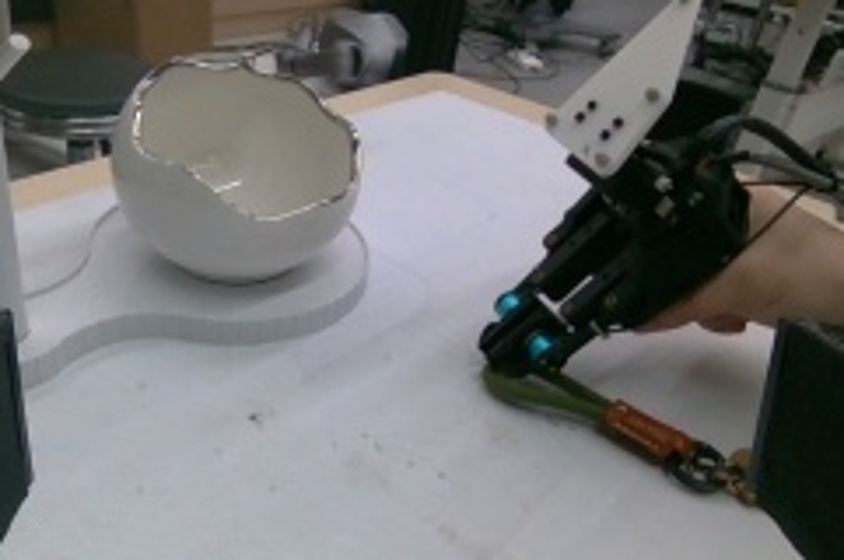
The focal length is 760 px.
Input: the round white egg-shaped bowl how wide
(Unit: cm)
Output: roughly 12.8 cm
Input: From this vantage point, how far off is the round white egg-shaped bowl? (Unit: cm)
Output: Estimated at 45.7 cm.
